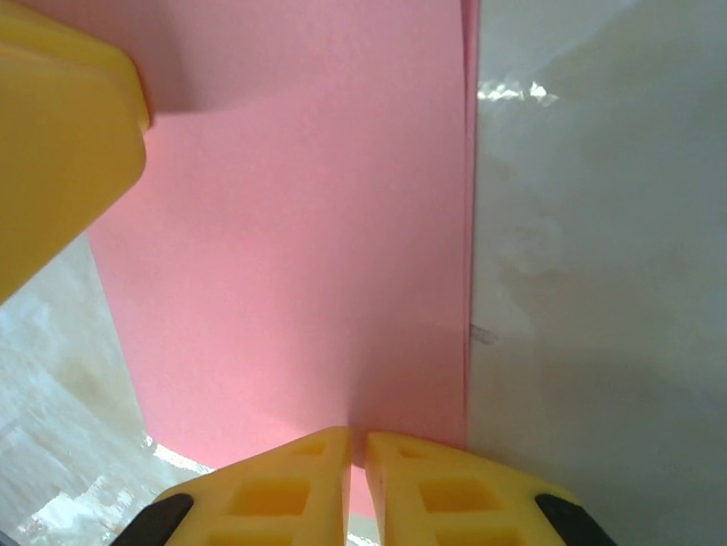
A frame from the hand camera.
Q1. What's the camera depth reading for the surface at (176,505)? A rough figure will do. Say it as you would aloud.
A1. six centimetres

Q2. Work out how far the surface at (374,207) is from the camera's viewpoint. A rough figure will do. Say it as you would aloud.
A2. seven centimetres

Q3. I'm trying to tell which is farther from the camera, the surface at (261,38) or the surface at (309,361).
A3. the surface at (309,361)

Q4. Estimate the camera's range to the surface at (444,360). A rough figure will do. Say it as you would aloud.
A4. seven centimetres

